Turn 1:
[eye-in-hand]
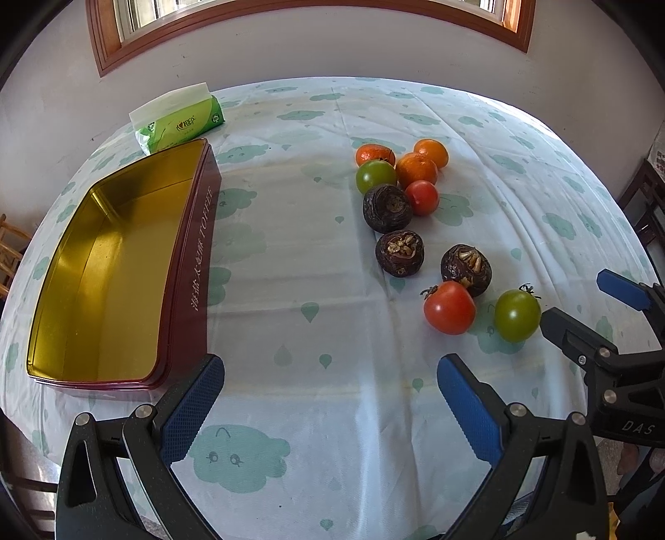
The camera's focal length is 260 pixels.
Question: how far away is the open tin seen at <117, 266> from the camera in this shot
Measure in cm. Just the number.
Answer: 18.9

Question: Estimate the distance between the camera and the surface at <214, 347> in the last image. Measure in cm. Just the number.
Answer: 15.3

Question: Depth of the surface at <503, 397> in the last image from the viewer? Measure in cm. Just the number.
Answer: 13.1

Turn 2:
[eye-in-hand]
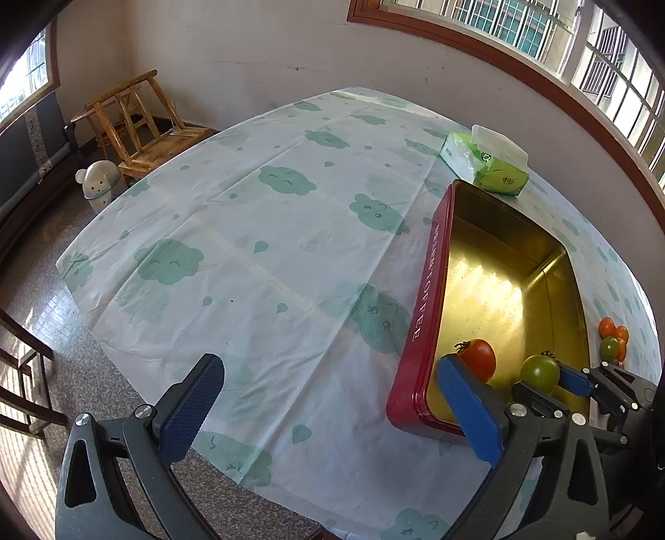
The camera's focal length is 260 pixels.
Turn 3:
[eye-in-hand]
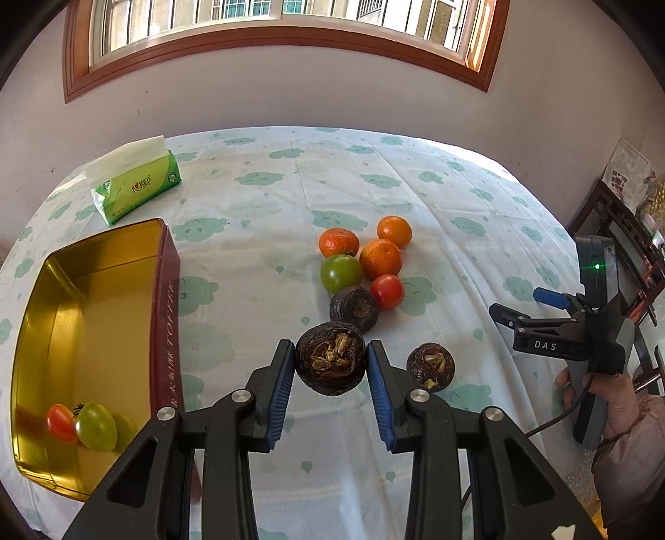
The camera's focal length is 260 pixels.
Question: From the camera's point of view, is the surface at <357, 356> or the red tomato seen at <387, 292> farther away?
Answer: red tomato seen at <387, 292>

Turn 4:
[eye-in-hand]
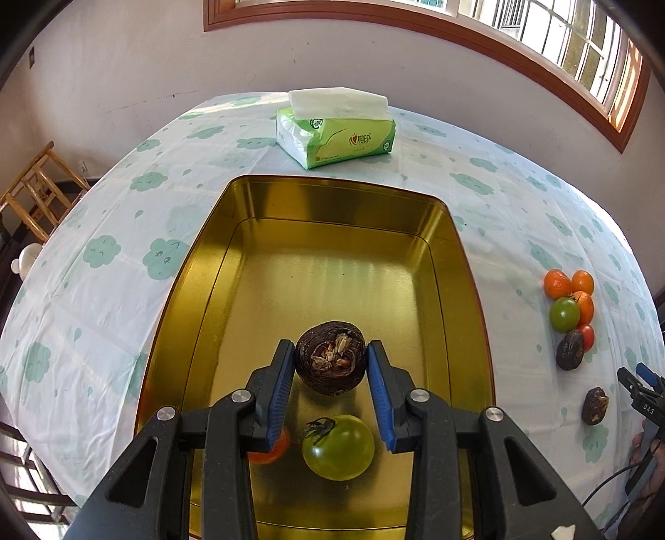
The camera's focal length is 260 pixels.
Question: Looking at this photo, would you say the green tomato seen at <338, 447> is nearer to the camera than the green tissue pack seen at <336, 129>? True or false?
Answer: true

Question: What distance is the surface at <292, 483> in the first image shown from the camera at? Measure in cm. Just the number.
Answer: 11.0

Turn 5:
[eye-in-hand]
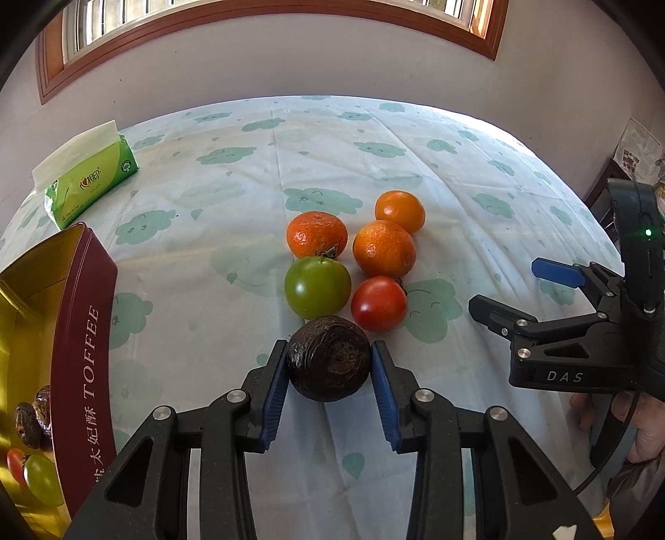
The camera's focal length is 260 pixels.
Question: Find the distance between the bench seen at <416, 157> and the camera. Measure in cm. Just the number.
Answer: 28.8

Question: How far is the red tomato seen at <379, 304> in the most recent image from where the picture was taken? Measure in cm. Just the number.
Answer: 13.1

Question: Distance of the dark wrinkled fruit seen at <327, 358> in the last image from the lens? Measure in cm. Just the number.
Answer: 10.3

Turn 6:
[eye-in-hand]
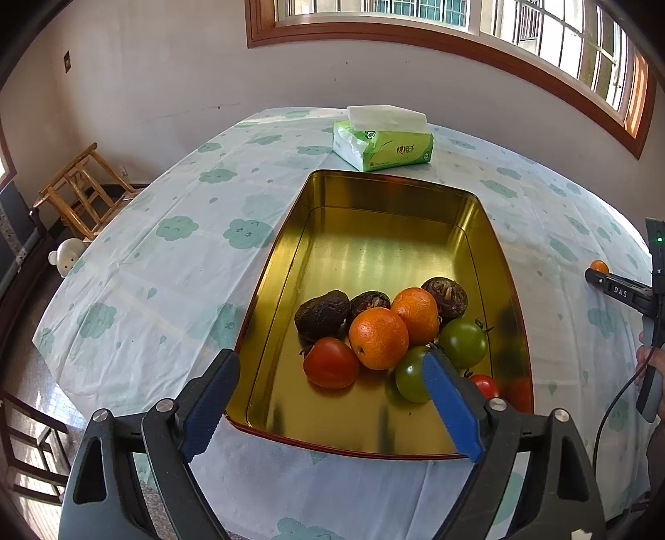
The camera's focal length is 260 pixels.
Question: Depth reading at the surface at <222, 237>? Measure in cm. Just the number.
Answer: 25.6

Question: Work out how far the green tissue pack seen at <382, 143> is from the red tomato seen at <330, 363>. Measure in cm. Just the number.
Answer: 29.8

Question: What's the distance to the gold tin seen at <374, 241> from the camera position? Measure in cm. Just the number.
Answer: 24.9

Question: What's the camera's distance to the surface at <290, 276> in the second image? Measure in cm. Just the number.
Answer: 19.6

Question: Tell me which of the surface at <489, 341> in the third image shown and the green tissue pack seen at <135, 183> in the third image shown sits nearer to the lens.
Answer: surface at <489, 341> in the third image shown

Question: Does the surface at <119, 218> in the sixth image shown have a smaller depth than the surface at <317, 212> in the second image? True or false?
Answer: false

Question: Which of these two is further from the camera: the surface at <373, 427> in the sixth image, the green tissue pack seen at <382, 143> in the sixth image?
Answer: green tissue pack seen at <382, 143> in the sixth image

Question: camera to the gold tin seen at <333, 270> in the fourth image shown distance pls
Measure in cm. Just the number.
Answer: 20.2

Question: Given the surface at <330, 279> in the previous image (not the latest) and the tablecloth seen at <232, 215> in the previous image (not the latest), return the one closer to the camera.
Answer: surface at <330, 279> in the previous image (not the latest)

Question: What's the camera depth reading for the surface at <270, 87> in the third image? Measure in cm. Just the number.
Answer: 58.9

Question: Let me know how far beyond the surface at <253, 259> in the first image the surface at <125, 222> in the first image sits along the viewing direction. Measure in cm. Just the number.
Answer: 3.1

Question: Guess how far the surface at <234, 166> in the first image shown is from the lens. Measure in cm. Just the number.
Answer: 25.9

